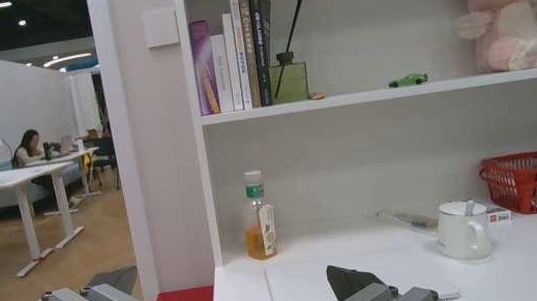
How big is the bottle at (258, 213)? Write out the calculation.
True span ≈ 20.8 cm
Opposite edges: (255, 170), (262, 259)
Span in the image = √((262 − 255)² + (259 − 170)²) = 89 px
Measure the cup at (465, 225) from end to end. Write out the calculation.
True span ≈ 11.5 cm
Opposite edges: (465, 202), (465, 259)
Span in the image = 259 − 202 = 57 px
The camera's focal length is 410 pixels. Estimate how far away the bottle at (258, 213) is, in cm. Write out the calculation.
Depth = focal length × true span / span in the image = 410 × 20.8 / 89 = 95.8 cm
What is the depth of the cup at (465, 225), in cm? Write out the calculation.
Depth = focal length × true span / span in the image = 410 × 11.5 / 57 = 82.7 cm
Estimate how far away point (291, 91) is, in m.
0.970
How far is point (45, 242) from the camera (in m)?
3.981
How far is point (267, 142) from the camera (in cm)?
111.9
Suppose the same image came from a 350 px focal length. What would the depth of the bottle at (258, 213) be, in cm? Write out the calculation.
Depth = focal length × true span / span in the image = 350 × 20.8 / 89 = 81.8 cm
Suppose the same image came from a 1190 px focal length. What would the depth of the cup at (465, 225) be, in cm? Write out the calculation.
Depth = focal length × true span / span in the image = 1190 × 11.5 / 57 = 240.1 cm
